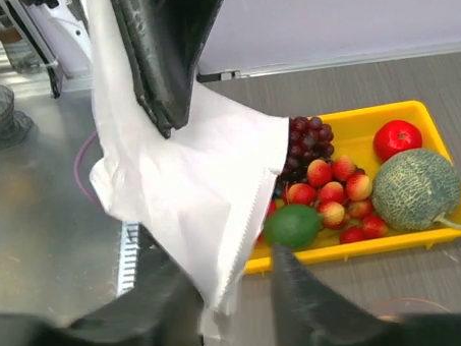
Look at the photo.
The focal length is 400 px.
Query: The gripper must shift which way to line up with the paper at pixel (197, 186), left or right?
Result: Left.
